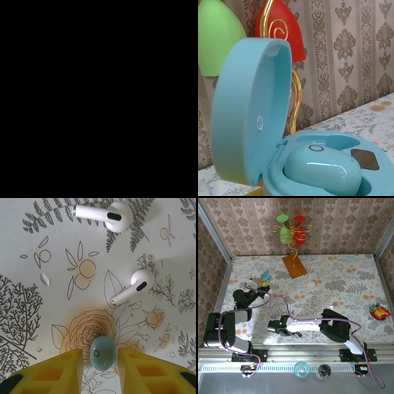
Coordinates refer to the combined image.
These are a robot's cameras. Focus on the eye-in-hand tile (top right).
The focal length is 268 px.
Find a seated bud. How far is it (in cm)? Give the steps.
Pixel: (321, 169)
Edges: (288, 155), (361, 180)
Apparent size = √((361 - 288)² + (180 - 155)²) = 77 px
Actual size ≈ 2.0 cm
Distance = focal length · actual size / apparent size = 268 · 2.0 / 77 = 7.0 cm
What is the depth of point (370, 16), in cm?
65.1
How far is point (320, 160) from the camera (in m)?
0.069
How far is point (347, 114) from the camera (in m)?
0.646
